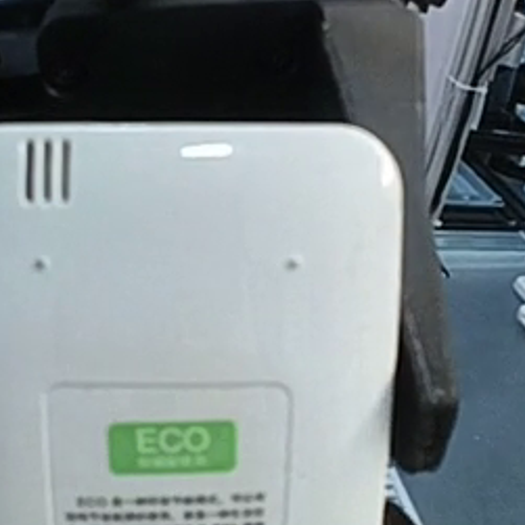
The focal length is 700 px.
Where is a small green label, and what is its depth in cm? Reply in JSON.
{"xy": [145, 448], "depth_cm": 7.4}
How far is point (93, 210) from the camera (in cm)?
7.5
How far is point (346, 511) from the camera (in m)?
0.074
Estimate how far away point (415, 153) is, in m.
0.097
